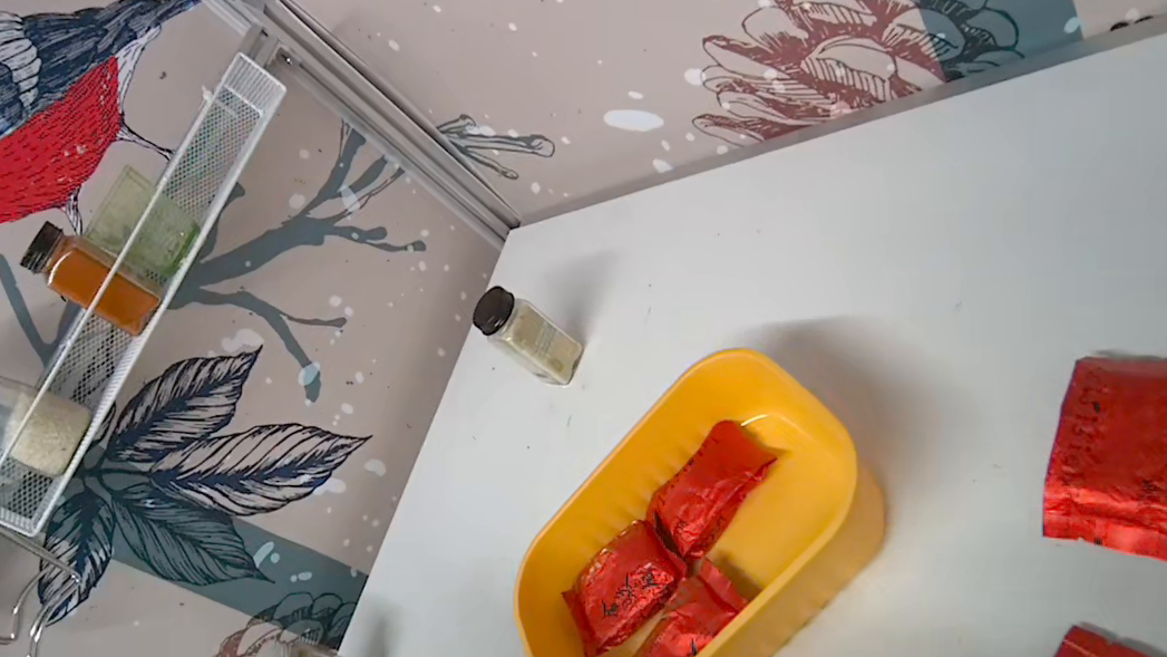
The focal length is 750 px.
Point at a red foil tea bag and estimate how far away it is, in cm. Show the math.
Pixel: (1141, 406)
Edge pixels: (1113, 547), (1150, 358)
Size in the image = √((1150 - 1113)² + (547 - 358)²) = 193 px
Actual size ≈ 9.0 cm
Distance = focal length · actual size / size in the image = 750 · 9.0 / 193 = 35.0 cm
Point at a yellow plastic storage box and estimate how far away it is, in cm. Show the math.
Pixel: (740, 383)
Edge pixels: (595, 472), (775, 651)
Size in the image = √((775 - 595)² + (651 - 472)²) = 254 px
Actual size ≈ 16.7 cm
Distance = focal length · actual size / size in the image = 750 · 16.7 / 254 = 49.3 cm
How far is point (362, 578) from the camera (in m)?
0.905
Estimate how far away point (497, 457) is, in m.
0.759
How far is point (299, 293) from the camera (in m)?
0.866
